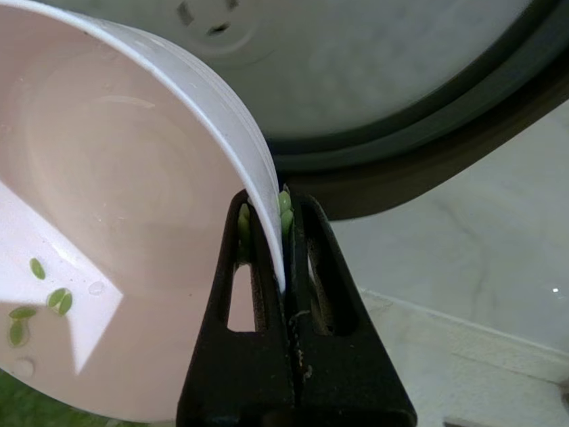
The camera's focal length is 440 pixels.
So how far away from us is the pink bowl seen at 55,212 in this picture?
18.6 centimetres
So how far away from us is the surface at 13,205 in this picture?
17.6 centimetres
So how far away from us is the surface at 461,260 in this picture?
43.8 centimetres
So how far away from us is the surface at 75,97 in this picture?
16.1 centimetres
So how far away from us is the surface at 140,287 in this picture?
19.8 centimetres
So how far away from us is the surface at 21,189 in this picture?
17.7 centimetres
